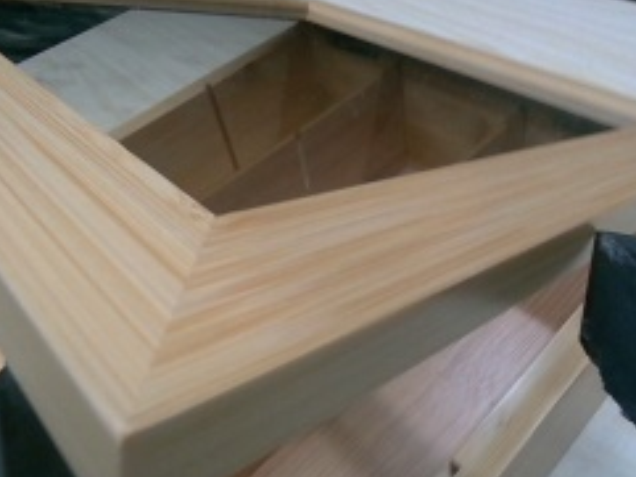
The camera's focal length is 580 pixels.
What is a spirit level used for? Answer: It is used to check whether a surface is perfectly horizontal or vertical.
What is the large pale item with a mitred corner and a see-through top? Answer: It looks like a wooden box with a framed clear window in its lid.
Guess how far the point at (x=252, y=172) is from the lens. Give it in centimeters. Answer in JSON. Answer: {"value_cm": 24.6}
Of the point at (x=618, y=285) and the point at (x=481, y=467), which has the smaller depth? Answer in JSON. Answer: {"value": "point at (x=618, y=285)"}
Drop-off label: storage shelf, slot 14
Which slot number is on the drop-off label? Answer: Slot 14
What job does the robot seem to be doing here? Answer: It's not certain, but the gripper seems to be close to a wooden box, perhaps to open or move it.
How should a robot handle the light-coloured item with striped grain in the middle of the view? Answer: Grip it gently by its solid outer edges and avoid pressing on the clear panel.
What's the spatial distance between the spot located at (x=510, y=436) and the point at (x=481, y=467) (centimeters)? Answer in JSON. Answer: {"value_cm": 1.1}
